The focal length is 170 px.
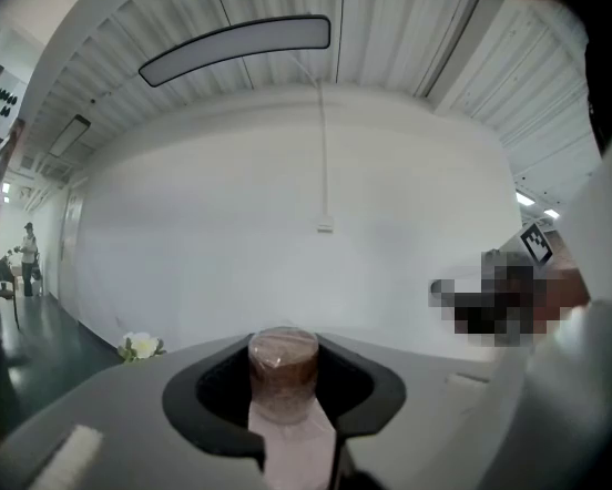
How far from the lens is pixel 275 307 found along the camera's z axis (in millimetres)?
923

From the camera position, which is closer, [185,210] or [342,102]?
[185,210]

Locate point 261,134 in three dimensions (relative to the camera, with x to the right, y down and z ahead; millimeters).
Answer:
(-310, -819, 1082)

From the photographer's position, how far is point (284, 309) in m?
0.921

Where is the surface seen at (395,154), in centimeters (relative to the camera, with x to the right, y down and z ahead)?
(63.5, -63.3, 105.2)

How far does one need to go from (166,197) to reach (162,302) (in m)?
0.815

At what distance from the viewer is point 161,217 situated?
39.69 inches

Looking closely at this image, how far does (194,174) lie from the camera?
1.049 m

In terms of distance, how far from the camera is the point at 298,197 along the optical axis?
1.011m

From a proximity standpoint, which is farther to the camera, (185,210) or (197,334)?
(185,210)

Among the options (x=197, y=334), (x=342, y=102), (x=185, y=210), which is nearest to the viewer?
(x=197, y=334)

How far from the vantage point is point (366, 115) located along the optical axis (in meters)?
1.100

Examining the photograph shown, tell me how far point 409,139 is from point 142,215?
7.295 ft

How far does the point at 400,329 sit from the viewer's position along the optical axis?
0.897 metres

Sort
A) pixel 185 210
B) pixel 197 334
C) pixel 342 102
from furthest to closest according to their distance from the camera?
1. pixel 342 102
2. pixel 185 210
3. pixel 197 334

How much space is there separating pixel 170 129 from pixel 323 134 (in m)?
1.460

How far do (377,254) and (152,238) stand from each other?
1.614m

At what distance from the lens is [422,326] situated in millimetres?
896

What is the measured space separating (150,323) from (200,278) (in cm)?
65.5

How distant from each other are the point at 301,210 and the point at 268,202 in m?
0.208

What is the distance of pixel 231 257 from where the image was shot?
96.4 cm

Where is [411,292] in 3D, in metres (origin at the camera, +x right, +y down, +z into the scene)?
(0.652, 0.279, 0.928)

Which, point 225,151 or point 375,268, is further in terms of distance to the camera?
point 225,151
